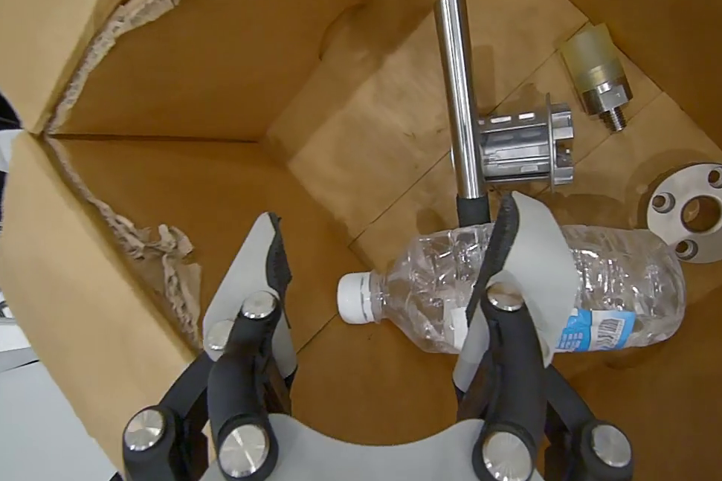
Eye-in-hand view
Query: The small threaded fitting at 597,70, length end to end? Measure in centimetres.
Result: About 6.4 centimetres
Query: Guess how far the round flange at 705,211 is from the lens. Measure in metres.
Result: About 0.198 metres
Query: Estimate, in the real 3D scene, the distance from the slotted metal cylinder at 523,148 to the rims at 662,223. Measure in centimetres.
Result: About 9.3 centimetres
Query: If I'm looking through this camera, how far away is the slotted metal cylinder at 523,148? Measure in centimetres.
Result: About 19.8 centimetres
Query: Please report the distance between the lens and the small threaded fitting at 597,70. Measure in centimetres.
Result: About 19.8 centimetres
